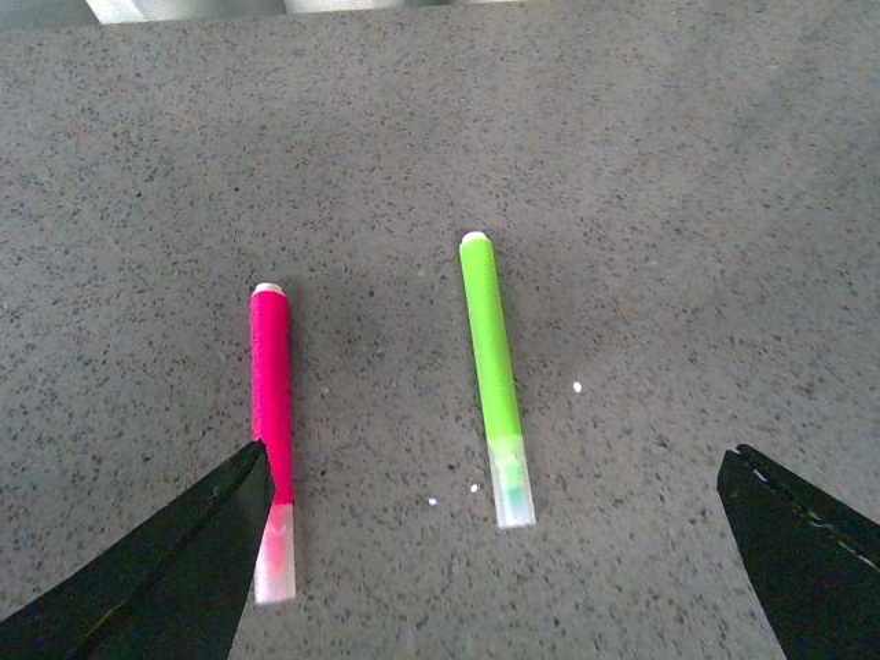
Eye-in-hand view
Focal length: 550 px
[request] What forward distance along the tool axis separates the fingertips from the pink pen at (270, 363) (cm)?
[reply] 11.9
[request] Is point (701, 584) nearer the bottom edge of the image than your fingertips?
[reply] yes
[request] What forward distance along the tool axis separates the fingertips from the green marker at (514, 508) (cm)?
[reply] 7.8
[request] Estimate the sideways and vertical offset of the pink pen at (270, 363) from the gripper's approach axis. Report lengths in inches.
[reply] 3.2 left, 2.2 down
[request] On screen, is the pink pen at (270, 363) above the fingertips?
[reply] yes
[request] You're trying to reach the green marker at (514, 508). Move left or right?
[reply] right
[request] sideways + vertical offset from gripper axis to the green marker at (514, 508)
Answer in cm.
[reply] 2.1 right, 9.7 down
